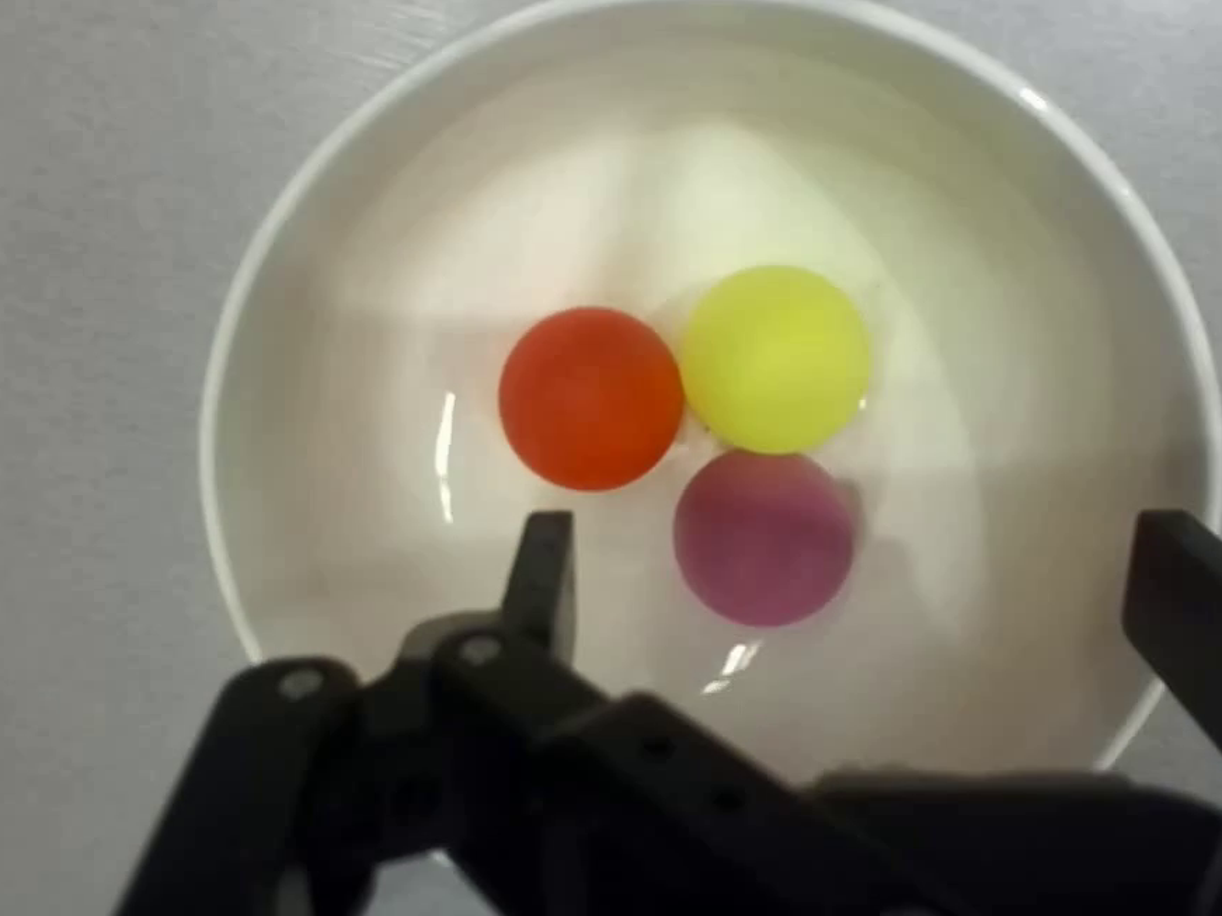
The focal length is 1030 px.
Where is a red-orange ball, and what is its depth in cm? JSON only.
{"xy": [592, 400], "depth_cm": 20.4}
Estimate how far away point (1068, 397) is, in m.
0.198
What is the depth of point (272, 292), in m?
0.178
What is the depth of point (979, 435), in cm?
22.1
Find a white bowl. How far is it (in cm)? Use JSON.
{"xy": [994, 241], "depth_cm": 19.3}
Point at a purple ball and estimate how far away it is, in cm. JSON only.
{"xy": [763, 551], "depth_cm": 20.7}
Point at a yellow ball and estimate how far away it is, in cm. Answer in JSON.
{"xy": [779, 357], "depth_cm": 19.9}
